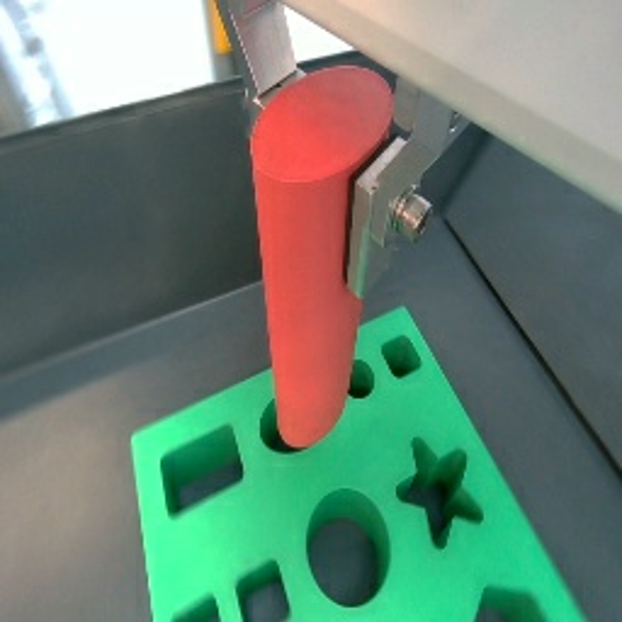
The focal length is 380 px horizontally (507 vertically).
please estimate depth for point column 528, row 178 37.9 centimeters.
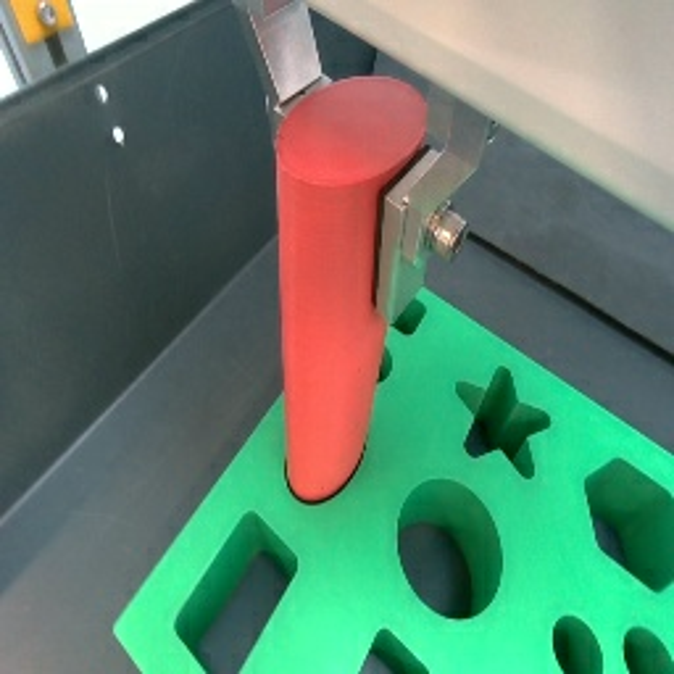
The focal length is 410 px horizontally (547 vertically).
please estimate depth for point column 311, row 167 10.2 centimeters.
